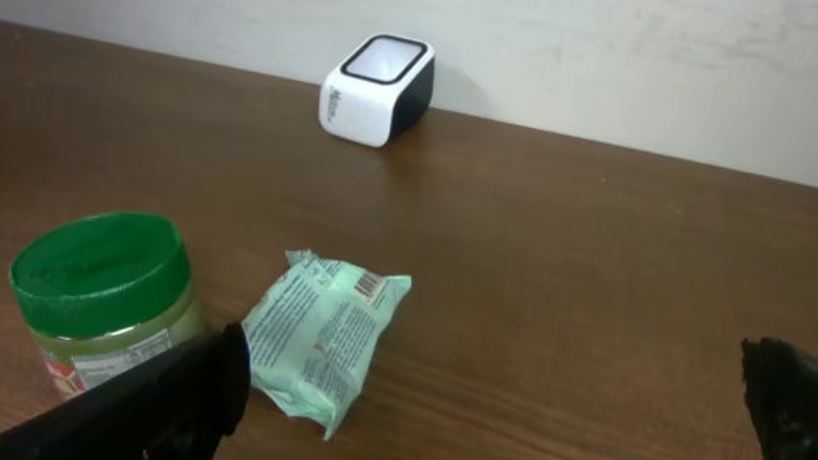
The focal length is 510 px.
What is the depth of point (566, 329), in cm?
34.0
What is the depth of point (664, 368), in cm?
32.0
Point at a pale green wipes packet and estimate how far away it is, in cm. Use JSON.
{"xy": [315, 322], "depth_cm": 27.3}
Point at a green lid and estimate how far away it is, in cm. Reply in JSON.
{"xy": [102, 273], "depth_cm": 20.7}
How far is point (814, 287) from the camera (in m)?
0.41
